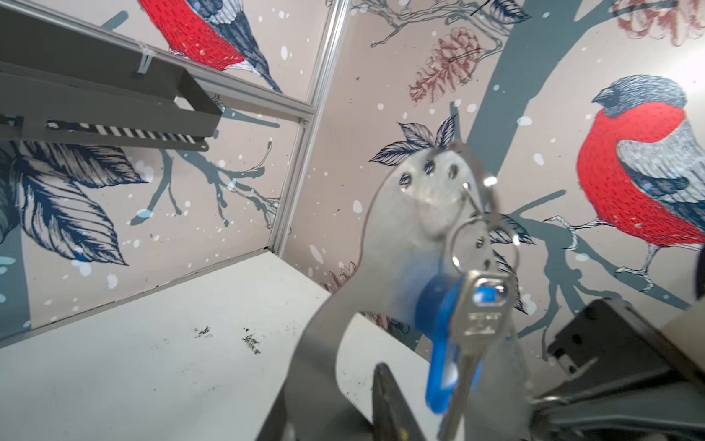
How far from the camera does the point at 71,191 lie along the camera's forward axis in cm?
41.3

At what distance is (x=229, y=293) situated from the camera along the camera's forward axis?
25.29 inches

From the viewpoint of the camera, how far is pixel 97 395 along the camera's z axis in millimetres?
371

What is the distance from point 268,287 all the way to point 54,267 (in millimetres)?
398

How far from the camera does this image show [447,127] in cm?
65.0

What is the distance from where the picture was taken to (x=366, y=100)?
0.729m

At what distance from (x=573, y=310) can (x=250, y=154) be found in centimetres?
78.3

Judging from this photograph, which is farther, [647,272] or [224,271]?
[224,271]

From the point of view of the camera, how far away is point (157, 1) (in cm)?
41.0

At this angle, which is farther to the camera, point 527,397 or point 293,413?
point 527,397

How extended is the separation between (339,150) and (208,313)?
1.623ft

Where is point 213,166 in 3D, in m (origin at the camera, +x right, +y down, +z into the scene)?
(-0.316, -0.114, 0.620)

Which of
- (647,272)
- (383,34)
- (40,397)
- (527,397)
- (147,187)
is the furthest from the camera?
(383,34)

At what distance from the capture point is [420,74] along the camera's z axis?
659 millimetres

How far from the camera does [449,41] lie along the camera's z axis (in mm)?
622

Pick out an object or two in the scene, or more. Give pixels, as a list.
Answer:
- smooth blue plastic tag (440,379)

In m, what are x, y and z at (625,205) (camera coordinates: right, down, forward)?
(0.494, -0.026, 0.546)

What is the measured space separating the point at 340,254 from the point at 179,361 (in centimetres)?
47.0
